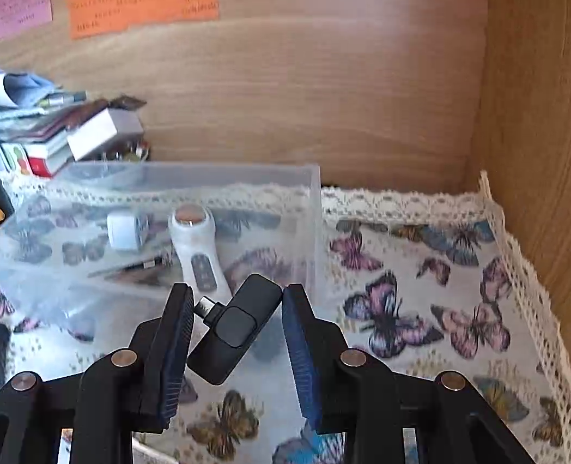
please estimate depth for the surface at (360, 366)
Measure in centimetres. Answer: It's about 7.7cm away.
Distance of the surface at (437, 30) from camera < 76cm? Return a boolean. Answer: true
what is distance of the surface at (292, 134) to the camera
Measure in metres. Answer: It's roughly 0.402m from the lens.
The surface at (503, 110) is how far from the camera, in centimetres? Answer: The depth is 28.6cm.
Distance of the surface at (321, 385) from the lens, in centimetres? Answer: The surface at (321, 385) sits about 7.4cm away.
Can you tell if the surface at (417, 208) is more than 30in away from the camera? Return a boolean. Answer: false
